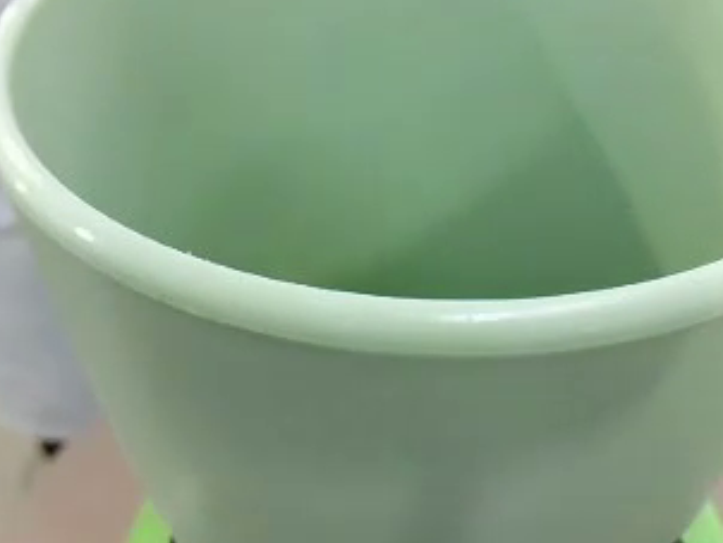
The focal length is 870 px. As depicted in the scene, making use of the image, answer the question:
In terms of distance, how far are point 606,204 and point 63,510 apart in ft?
1.105

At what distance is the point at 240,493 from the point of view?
7.1cm

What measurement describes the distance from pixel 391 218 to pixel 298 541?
0.072m

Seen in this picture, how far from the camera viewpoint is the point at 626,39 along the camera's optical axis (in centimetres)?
10.7

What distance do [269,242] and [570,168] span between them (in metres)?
0.047

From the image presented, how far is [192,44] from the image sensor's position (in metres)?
0.106

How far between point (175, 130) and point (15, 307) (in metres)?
0.572

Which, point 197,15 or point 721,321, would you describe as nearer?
point 721,321

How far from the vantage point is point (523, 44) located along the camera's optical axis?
0.116 metres

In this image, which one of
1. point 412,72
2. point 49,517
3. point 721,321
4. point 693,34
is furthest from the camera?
point 49,517

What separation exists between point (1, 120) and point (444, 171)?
77 millimetres

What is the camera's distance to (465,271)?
143 millimetres

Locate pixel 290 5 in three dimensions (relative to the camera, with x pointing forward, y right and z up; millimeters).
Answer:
(112, -9, 35)

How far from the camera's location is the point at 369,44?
0.118m

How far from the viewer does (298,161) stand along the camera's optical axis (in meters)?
0.127

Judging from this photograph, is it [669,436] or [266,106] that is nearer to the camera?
[669,436]

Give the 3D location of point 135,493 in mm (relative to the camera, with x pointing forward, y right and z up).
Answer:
(392, -105, -106)

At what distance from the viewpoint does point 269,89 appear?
11.7 cm

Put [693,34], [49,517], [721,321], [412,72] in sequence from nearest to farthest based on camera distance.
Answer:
1. [721,321]
2. [693,34]
3. [412,72]
4. [49,517]

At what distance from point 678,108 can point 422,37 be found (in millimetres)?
37

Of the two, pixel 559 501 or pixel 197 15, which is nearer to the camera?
pixel 559 501

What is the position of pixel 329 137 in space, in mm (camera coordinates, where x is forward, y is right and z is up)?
(126, -5, 19)

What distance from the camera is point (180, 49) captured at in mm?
105
